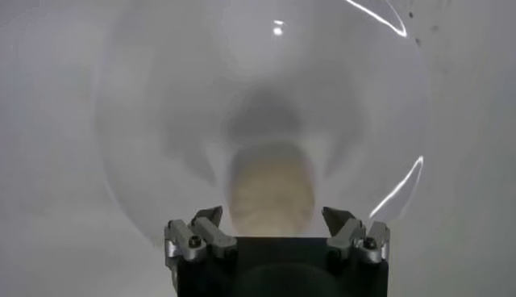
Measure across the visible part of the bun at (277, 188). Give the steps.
Actual size ≈ 8.5 cm
Opposite edges: (229, 188), (314, 188)
Size in pixels = 314 - 229 = 85 px
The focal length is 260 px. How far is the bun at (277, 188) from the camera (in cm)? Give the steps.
Distance = focal length * actual size / size in pixels = 260 * 8.5 / 85 = 26.0 cm
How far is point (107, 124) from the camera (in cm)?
24.0
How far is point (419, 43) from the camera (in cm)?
28.2
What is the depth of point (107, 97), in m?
0.239
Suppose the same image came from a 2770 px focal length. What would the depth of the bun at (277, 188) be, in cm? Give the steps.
Distance = focal length * actual size / size in pixels = 2770 * 8.5 / 85 = 277.0 cm
